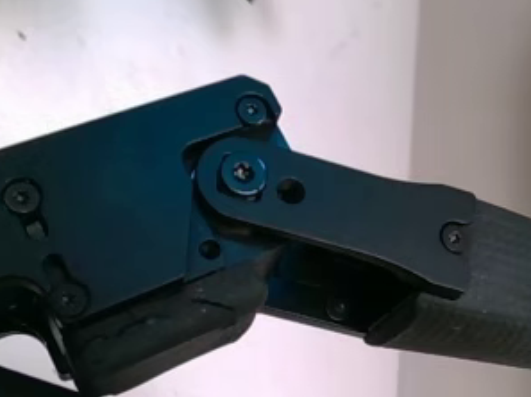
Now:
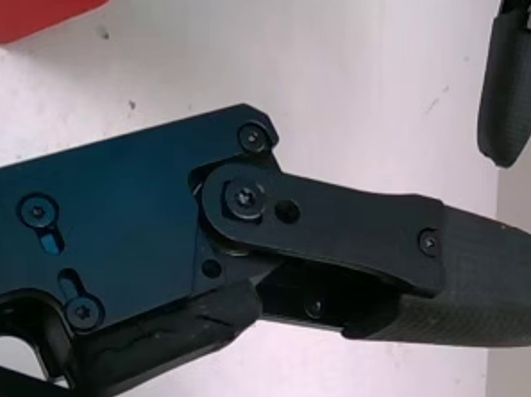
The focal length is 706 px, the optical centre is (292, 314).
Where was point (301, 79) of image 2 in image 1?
[194, 18]
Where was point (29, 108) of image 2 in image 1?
out of view
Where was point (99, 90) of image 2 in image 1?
out of view
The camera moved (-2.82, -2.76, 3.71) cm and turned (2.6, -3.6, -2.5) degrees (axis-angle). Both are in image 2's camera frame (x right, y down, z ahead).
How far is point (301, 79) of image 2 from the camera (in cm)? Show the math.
In image 1: (194, 18)
Lens distortion: small
Corrected for the turn = (194, 18) rotated by (-2.6, 3.6, 2.5) degrees = (252, 54)
Disparity in x = 252 − 301 = -49 px
Pixels from centre = 252 − 292 = -40 px
Depth = (focal length × move right − pixels from centre × move ahead) ÷ disparity = (706 × (-2.82) − (-40) × 3.71) ÷ (-49) = (-1990.92 − (-148.4)) ÷ (-49) = -1842.52 ÷ (-49) = 37.6 cm
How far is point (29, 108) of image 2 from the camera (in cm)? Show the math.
In image 1: out of view, so can't triangulate
Depth by eye ≈ 21.9 cm
